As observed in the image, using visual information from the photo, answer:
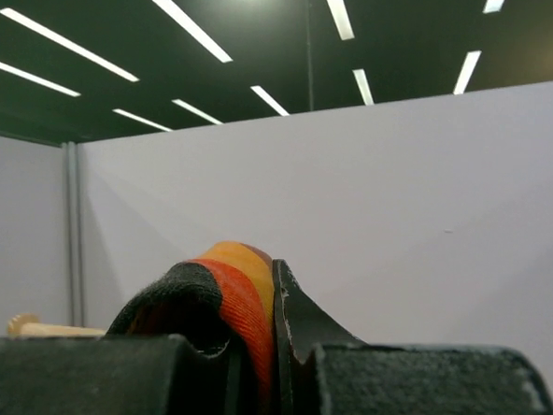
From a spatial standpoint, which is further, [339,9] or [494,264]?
[339,9]

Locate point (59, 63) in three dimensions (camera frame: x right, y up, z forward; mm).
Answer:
(-2028, 1347, 3400)

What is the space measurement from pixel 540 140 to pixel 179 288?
0.689 m

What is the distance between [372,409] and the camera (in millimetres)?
30

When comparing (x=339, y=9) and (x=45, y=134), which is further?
(x=45, y=134)

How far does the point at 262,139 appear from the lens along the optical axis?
781mm

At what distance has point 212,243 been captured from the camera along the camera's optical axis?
31.89 inches

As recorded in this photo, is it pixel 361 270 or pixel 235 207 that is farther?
pixel 235 207

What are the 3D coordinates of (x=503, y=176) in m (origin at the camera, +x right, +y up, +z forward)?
(0.380, 0.052, 0.610)

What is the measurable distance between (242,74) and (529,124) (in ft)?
11.124

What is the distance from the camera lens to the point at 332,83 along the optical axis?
3846 millimetres

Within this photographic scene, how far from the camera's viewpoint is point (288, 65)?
3576 mm

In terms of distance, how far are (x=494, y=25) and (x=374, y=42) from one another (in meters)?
0.964

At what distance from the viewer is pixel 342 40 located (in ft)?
10.697

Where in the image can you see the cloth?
[241, 289]

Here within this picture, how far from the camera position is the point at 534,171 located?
1.950 ft

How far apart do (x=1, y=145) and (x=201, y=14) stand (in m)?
2.639

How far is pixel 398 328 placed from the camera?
0.654 meters
